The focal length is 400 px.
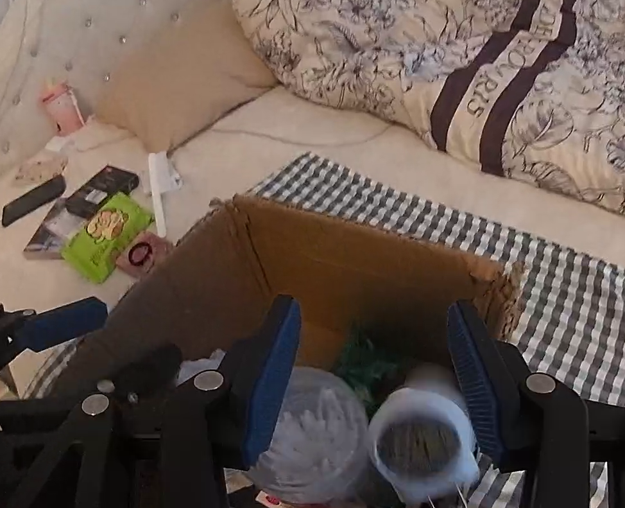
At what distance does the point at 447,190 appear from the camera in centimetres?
50.0

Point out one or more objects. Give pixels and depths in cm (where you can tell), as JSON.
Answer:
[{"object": "white bottle", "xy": [421, 441]}, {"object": "open cardboard box", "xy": [350, 248], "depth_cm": 27.2}]

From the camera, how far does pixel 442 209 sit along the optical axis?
0.461 m

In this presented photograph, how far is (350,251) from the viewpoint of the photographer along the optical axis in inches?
10.77

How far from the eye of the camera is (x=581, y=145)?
1.346ft

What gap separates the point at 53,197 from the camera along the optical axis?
66.8 cm

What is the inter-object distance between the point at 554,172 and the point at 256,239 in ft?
1.253

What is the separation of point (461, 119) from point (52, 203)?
2.461 ft

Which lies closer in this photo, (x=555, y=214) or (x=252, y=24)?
(x=555, y=214)

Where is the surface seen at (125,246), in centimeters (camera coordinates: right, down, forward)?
(-26.6, -0.4, 51.9)

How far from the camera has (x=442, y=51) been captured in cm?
58.0

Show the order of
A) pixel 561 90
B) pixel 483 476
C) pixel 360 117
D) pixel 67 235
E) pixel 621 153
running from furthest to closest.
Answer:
pixel 360 117, pixel 67 235, pixel 561 90, pixel 621 153, pixel 483 476

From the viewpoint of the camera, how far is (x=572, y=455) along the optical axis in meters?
0.052

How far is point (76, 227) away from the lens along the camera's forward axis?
21.41 inches

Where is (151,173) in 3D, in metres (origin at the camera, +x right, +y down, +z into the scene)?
(-0.258, -0.118, 0.585)

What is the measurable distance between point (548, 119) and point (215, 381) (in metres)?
0.545

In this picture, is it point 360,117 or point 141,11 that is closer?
point 360,117

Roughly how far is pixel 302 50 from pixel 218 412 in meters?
0.759
